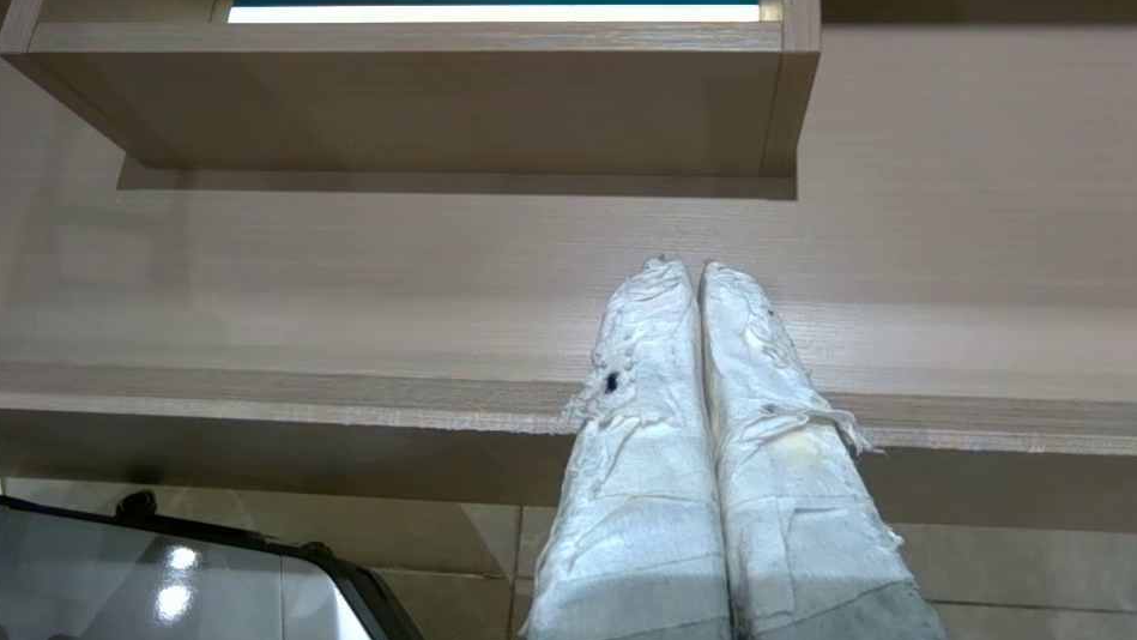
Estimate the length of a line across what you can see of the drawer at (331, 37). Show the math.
Real size: about 41.2 cm
Edge pixels: (1, 37), (817, 37)
Apparent size = 817 - 1 = 816 px
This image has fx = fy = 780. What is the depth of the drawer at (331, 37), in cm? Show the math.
Distance from the camera = focal length * real size / apparent size = 780 * 41.2 / 816 = 39.4 cm
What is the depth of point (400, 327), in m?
0.463
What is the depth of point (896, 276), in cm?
45.3
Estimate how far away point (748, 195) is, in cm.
47.5
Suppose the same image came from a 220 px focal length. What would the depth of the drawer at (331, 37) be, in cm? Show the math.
Distance from the camera = focal length * real size / apparent size = 220 * 41.2 / 816 = 11.1 cm
